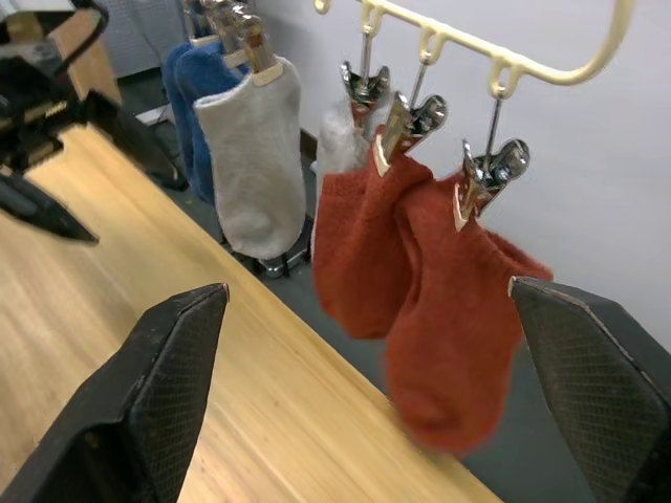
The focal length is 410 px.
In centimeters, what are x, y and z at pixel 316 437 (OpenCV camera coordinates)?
(-1.4, 13.7, 29.8)

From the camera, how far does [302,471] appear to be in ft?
0.93

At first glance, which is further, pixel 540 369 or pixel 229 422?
pixel 229 422

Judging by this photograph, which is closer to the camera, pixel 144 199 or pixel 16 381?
pixel 16 381

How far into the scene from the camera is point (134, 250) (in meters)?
0.40

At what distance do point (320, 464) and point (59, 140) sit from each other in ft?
0.93

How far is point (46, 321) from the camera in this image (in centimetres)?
34.4

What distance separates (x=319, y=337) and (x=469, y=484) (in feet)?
0.51

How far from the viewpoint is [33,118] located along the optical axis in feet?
0.80

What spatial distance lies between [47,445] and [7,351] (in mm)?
355

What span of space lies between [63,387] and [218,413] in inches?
4.80

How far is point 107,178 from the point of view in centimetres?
46.2

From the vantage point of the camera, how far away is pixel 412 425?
302 millimetres

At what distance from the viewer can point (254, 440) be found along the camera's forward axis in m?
0.29

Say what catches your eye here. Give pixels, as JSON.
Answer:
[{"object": "red socks", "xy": [440, 314]}]

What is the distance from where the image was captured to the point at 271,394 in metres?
0.32

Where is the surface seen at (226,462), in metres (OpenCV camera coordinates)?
(-0.075, 0.148, 0.282)

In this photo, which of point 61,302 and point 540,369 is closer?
point 540,369
